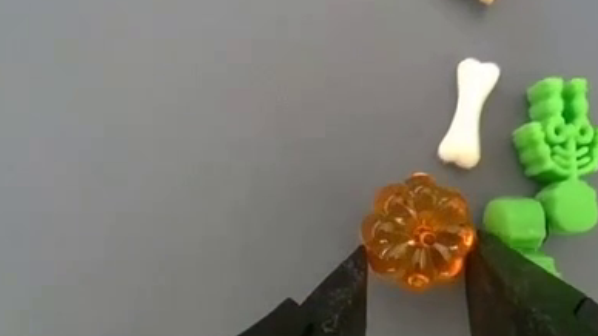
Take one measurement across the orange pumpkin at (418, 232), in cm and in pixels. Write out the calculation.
Physical span ≈ 2.1 cm
Endpoints: (396, 282), (441, 185)
Apparent span = √((441 - 396)² + (282 - 185)²) = 107 px
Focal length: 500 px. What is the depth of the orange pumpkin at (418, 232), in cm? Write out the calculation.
Depth = focal length · physical span / apparent span = 500 · 2.1 / 107 = 9.8 cm
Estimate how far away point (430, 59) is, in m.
0.118
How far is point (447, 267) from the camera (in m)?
0.098
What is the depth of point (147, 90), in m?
0.112
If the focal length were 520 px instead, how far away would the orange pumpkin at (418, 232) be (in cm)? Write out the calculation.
Depth = focal length · physical span / apparent span = 520 · 2.1 / 107 = 10.2 cm
